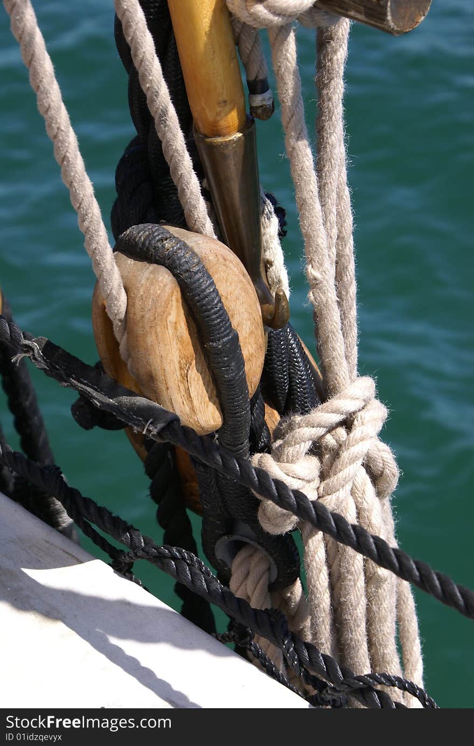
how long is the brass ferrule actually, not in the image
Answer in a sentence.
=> My estimate is 14.1 centimetres.
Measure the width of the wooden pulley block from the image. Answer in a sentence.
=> It's about 11.6 centimetres across.
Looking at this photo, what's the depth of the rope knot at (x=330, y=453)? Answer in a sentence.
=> Its depth is about 99.5 centimetres.
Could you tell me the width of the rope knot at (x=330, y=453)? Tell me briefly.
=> The rope knot at (x=330, y=453): about 8.3 centimetres.
